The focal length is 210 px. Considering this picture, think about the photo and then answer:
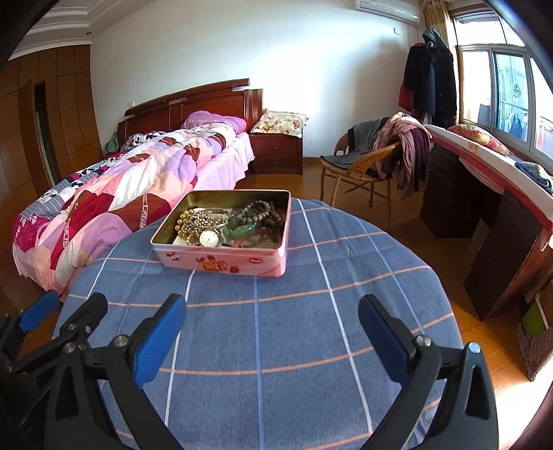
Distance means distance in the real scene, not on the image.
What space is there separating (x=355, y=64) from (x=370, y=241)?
2469 mm

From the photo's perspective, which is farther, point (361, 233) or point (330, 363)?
point (361, 233)

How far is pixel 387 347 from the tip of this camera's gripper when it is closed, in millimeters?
76

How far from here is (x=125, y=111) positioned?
2124 millimetres

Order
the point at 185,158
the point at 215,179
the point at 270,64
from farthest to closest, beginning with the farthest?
the point at 270,64 → the point at 215,179 → the point at 185,158

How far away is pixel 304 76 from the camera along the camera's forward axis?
182.3 cm

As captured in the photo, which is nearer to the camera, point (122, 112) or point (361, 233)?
point (361, 233)

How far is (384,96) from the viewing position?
5.878ft

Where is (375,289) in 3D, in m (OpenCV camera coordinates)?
(0.134, 0.067, 0.239)

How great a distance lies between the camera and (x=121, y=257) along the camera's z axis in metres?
0.31

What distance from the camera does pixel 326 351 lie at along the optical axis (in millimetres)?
188

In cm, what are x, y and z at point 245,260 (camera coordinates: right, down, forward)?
(-3.1, 3.1, 26.8)

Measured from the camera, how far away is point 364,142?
123.6cm

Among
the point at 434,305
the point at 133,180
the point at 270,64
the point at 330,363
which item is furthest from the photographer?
the point at 270,64

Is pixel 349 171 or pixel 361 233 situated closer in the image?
pixel 361 233

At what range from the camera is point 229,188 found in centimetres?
148.0

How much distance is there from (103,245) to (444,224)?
1.86 meters

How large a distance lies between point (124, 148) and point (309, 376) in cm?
281.5

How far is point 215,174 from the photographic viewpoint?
48.04 inches

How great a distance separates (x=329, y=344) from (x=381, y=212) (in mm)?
1550

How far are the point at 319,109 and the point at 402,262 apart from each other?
7.632ft

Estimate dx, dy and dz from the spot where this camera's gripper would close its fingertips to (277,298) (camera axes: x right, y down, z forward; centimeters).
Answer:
(0.8, 3.9, 11.9)

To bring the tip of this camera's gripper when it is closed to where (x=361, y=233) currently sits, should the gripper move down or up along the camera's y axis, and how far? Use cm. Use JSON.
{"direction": "up", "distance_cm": 4.1}

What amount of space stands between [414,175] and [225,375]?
1.17 metres

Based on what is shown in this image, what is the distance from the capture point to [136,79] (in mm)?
1850

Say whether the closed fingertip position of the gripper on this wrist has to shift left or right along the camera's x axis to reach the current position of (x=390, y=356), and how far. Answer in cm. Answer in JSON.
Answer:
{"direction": "right", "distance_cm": 5.0}

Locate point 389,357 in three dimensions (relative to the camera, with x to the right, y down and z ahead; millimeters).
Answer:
(51, 52, 70)
